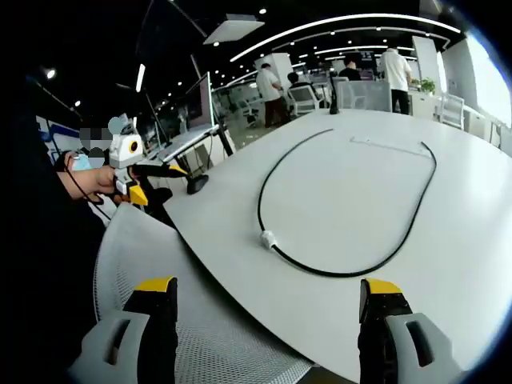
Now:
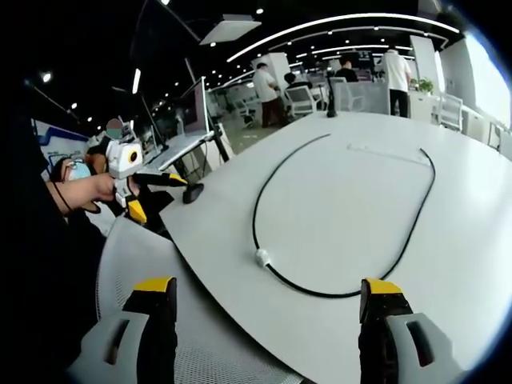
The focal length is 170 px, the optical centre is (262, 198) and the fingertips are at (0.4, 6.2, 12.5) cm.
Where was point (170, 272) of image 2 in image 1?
[172, 262]
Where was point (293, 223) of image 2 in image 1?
[298, 208]
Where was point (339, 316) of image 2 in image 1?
[346, 299]
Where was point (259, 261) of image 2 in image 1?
[265, 243]
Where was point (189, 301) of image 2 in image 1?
[191, 286]
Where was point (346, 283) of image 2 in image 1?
[351, 263]
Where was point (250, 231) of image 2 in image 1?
[255, 216]
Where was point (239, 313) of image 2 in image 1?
[244, 296]
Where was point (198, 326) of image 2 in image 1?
[200, 312]
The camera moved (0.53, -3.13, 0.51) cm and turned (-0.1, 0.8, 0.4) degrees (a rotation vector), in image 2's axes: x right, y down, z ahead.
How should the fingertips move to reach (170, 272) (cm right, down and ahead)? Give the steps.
Same point in image 1: (172, 262)
Lens distortion: too large to triangulate
Estimated depth ≈ 28.9 cm
Right of the camera ≈ -19.0 cm
Down from the camera ≈ 15.2 cm
Offset = (right, down, depth) - fingertips = (-19.0, 15.2, 28.9) - (0.4, 6.2, 12.5) = (-19.4, 9.0, 16.4) cm
Between the fingers? no
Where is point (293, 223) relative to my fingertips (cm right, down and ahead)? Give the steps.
Same point in image 1: (298, 208)
Lens distortion: small
Corrected for the turn = (298, 208) rotated by (0.1, -0.8, -0.4) degrees = (296, 207)
Disparity in y = 207 - 223 = -16 px
Pixels from centre = 207 - 198 = 9 px
Depth = (focal length * move down - pixels from centre * move ahead) / disparity = (170 * (-3.13) - 9 * 0.51) / (-16) = (-532.1 - 4.59) / (-16) = -536.69 / (-16) = 33.5 cm
Right of the camera ≈ 6.2 cm
Down from the camera ≈ 5.1 cm
Offset = (right, down, depth) - fingertips = (6.2, 5.1, 33.5) - (0.4, 6.2, 12.5) = (5.8, -1.1, 21.0) cm
Between the fingers? no
